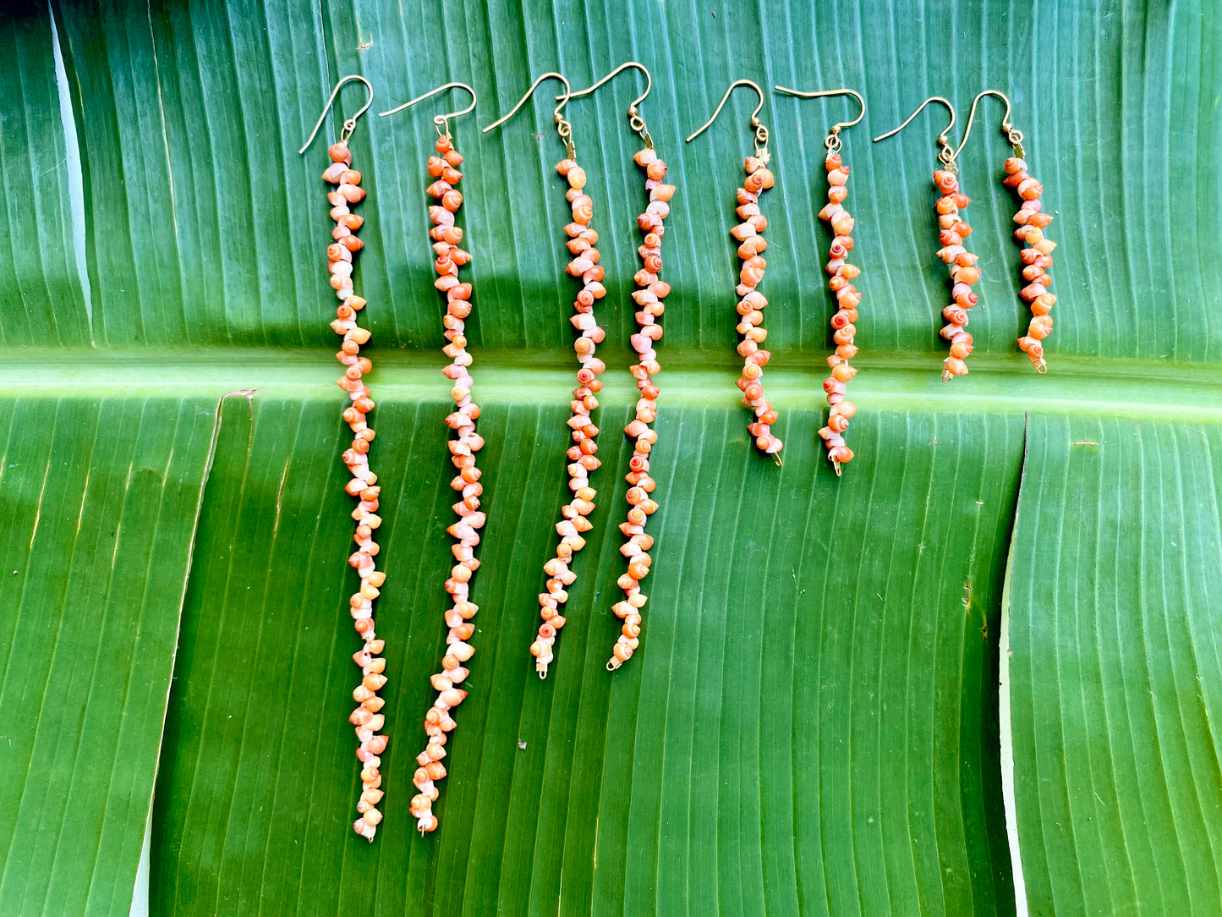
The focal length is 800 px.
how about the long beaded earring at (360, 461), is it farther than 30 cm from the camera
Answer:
No
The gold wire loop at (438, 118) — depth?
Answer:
16.8 cm
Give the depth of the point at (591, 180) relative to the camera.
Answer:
17.1 cm
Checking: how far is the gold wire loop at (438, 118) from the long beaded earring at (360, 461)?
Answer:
7.4 cm
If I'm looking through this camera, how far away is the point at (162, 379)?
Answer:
16.8 cm
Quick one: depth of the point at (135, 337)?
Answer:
16.7 cm
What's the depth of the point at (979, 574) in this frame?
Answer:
16.9 cm
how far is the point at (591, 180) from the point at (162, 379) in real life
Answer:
10.0 cm
